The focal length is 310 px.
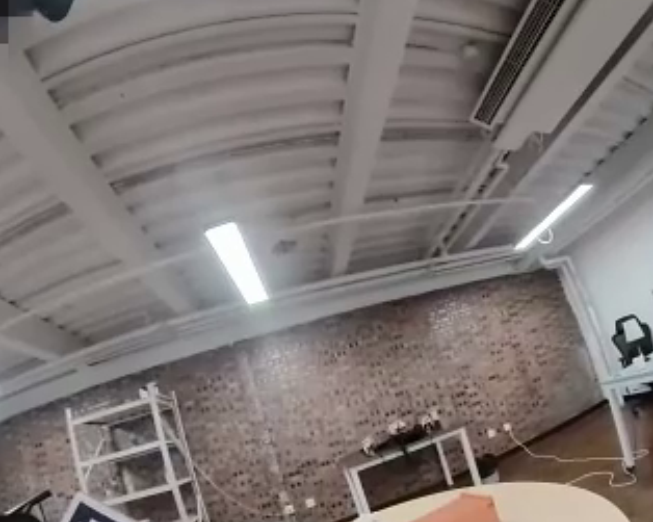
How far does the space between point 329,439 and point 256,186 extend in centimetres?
257.5

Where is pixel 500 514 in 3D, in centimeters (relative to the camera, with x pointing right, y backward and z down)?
(47.5, -57.9, 65.2)

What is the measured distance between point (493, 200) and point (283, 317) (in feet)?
8.217

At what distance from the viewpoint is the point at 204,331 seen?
3.448 meters

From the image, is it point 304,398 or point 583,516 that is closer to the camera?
point 583,516

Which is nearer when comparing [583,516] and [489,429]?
[583,516]

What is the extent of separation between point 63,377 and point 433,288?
4.793 metres

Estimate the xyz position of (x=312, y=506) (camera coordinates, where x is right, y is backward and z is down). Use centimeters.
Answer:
(-19.1, -259.6, 250.9)

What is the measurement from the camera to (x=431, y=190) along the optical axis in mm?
3168

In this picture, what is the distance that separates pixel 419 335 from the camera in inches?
144.48

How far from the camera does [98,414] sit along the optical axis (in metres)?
2.518

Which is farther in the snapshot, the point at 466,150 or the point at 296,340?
the point at 296,340

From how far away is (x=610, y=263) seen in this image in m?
3.454

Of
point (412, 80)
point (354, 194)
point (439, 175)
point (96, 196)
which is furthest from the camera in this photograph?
point (439, 175)

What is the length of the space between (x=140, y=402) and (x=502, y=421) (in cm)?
409.3

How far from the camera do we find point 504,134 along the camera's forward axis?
7.099ft

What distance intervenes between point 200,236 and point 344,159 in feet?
4.461

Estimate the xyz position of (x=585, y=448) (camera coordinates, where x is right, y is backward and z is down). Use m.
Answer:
(2.706, -2.213, 1.728)

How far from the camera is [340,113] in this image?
2.172 m

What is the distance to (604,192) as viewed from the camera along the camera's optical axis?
3190 millimetres

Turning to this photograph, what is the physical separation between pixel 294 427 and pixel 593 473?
2960 mm

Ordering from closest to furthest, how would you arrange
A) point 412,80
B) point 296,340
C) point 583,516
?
point 583,516 → point 412,80 → point 296,340

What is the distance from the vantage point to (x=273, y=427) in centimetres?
301.7
